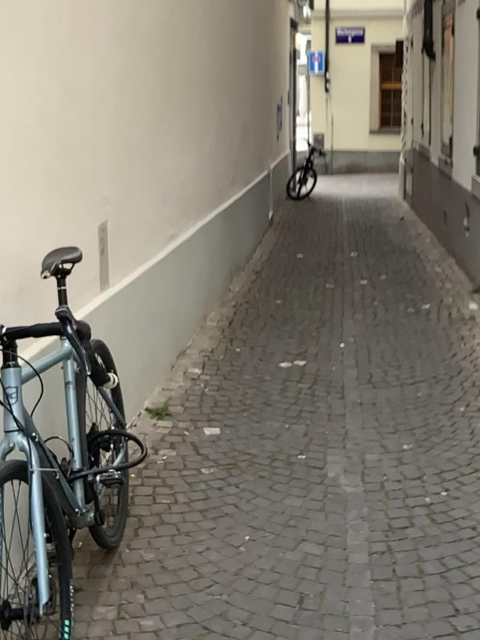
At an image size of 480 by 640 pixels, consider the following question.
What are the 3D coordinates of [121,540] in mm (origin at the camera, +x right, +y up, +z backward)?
(-397, -738, -3125)

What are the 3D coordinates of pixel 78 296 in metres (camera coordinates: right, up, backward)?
(-0.65, 0.10, -3.69)

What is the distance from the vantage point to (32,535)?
2.18 meters

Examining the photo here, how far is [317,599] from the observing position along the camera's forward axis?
2.84 m

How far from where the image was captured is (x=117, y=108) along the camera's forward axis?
13.0 feet

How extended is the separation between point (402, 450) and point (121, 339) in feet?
4.50

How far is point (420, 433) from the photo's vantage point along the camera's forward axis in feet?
13.8

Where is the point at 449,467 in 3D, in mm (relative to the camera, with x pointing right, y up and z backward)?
(881, -617, -3807)

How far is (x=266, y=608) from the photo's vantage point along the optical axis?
9.14ft

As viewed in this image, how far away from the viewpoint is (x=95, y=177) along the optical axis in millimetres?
3692

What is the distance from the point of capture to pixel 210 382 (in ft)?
16.3

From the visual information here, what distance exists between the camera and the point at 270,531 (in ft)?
10.8

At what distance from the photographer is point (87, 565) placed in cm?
297
